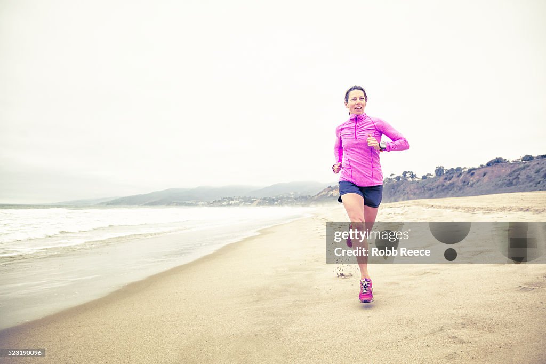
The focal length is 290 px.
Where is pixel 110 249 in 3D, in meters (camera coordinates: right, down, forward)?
(-5.27, 2.19, 9.29)

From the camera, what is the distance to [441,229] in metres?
6.74

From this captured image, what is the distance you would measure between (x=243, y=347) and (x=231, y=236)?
419 inches

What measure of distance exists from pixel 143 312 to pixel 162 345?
43.4 inches

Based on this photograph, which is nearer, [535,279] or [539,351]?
[539,351]

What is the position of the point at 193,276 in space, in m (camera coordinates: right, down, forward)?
(-1.47, 1.76, 5.32)

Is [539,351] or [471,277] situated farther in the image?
[471,277]

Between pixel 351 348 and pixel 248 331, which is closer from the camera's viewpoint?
pixel 351 348

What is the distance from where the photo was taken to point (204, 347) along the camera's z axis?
2.45 meters

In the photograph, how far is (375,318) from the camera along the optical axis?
8.77ft

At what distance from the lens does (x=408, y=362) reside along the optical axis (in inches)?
74.7

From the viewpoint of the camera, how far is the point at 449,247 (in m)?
5.24

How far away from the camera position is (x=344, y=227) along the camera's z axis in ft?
37.1

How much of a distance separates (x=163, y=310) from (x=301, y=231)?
9.53 metres

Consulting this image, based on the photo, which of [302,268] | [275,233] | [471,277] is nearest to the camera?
[471,277]

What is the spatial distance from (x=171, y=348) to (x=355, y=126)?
2.97 m

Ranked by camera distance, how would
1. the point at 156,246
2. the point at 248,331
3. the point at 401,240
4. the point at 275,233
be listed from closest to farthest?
the point at 248,331
the point at 401,240
the point at 156,246
the point at 275,233

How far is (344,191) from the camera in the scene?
3.38 m

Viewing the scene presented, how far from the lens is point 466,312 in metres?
2.49

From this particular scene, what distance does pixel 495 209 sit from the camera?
999cm

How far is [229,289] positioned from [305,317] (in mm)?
1713

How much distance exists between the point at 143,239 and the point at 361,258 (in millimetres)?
10692

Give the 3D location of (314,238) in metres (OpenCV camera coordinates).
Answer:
(1.40, 1.91, 9.73)
